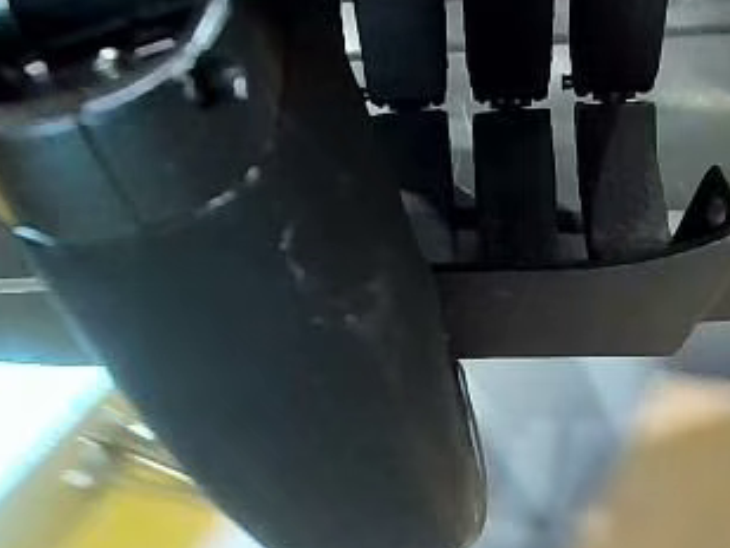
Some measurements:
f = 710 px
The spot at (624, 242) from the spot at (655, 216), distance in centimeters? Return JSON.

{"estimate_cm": 0.7}

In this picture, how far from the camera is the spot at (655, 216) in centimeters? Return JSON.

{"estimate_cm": 10.4}

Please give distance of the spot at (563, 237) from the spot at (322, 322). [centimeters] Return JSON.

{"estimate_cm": 5.1}

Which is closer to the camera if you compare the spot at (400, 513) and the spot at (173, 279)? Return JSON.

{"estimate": "spot at (173, 279)"}

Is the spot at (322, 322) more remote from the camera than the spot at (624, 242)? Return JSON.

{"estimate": false}

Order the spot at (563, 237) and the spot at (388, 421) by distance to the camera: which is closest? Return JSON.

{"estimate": "spot at (388, 421)"}

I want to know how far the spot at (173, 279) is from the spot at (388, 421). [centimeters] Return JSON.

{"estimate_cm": 2.8}

